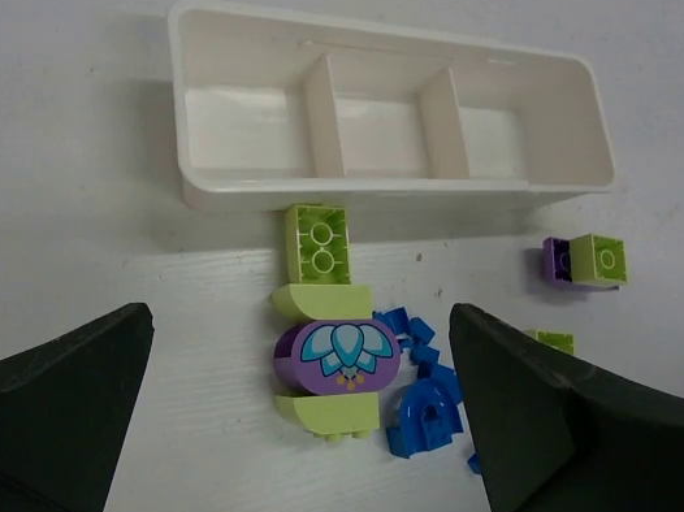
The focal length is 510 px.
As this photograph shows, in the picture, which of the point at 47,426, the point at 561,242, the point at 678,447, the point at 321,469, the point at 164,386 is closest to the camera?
the point at 678,447

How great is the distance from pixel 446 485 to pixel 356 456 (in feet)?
0.209

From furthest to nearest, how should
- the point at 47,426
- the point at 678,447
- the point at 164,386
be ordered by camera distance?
the point at 164,386 > the point at 47,426 > the point at 678,447

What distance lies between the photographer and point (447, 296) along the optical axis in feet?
1.113

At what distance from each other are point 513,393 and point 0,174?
10.11 inches

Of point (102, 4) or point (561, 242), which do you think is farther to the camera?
point (561, 242)

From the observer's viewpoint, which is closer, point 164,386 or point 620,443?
point 620,443

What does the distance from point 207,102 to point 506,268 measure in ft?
0.753

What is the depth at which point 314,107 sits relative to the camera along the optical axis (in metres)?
0.303

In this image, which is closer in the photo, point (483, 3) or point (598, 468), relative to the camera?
point (598, 468)

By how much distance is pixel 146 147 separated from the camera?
27.7 centimetres

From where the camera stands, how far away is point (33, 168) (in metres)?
0.251

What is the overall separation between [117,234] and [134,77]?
0.301 ft

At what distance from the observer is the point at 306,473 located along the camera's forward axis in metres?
0.277

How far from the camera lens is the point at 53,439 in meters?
0.092

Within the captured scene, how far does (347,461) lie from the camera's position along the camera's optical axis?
0.288 meters

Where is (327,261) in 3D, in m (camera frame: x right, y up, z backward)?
(-0.009, -0.003, -0.286)

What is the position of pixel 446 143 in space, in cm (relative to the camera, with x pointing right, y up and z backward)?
(6.7, 7.2, -32.9)

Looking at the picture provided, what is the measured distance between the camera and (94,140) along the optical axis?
0.266 metres

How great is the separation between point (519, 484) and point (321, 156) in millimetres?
229

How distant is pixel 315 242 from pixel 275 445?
0.112 m

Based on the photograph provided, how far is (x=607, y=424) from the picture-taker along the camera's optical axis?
70mm

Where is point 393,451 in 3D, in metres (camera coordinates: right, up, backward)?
(0.030, -0.114, -0.296)
